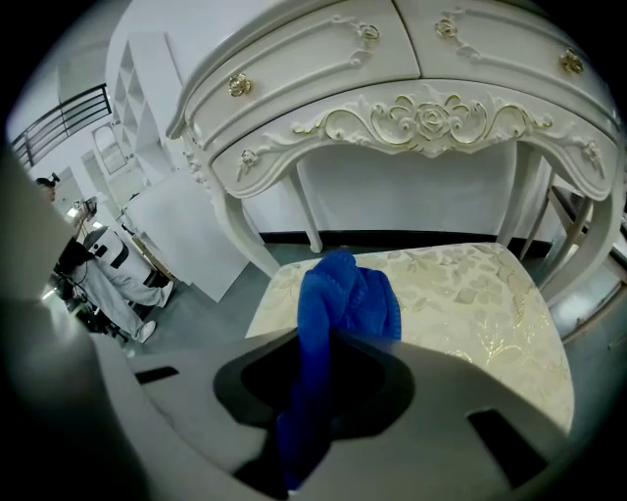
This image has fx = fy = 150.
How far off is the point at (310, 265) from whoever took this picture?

I'd say 0.191 m.

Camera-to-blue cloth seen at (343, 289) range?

Around 0.106 m.

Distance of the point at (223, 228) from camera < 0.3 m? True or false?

False.

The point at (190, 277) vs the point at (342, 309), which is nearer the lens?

Going with the point at (342, 309).

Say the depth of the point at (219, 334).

Around 0.703 m.

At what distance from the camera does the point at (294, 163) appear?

0.209 m or so.

